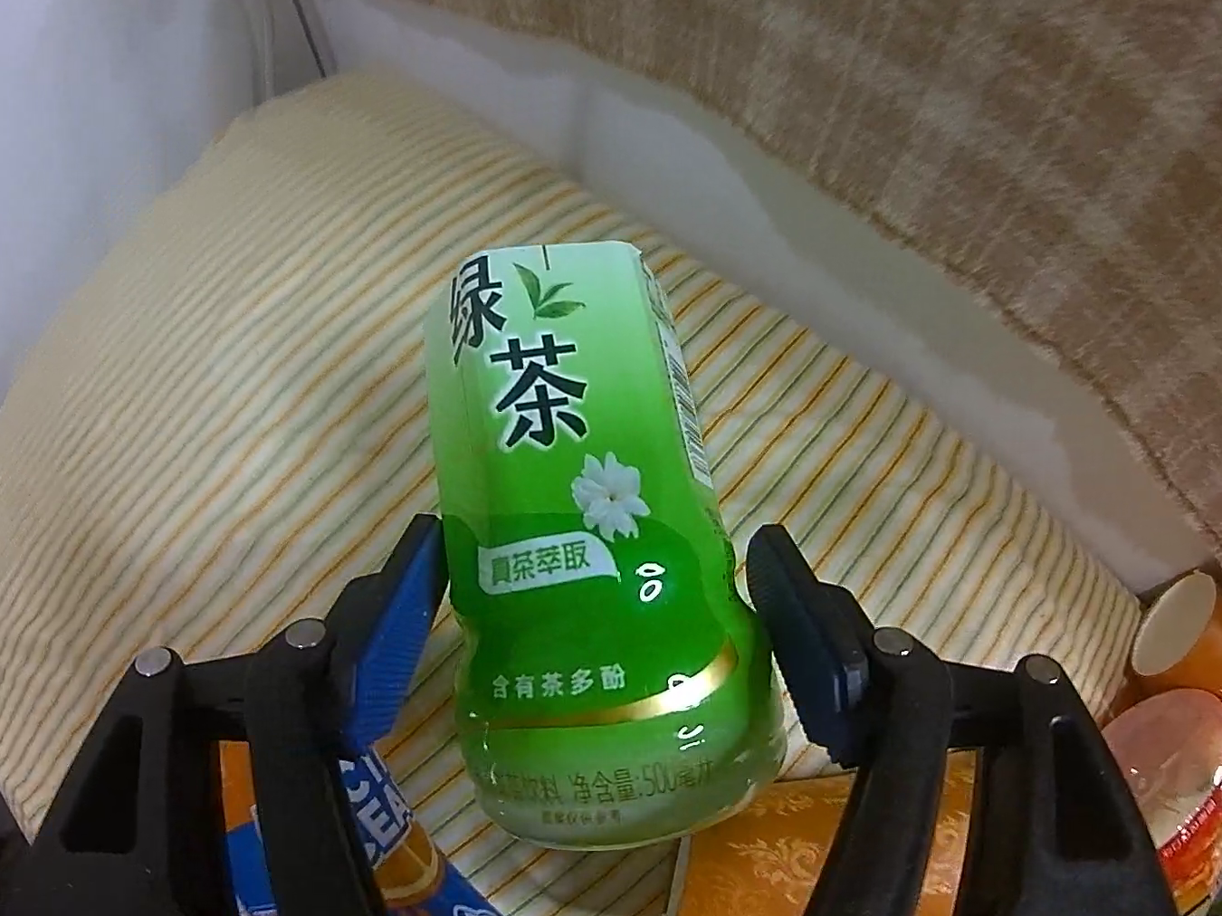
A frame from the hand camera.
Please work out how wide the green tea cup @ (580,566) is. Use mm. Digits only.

50

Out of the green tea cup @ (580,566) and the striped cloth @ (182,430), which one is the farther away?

striped cloth

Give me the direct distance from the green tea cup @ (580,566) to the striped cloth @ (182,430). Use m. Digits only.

0.182

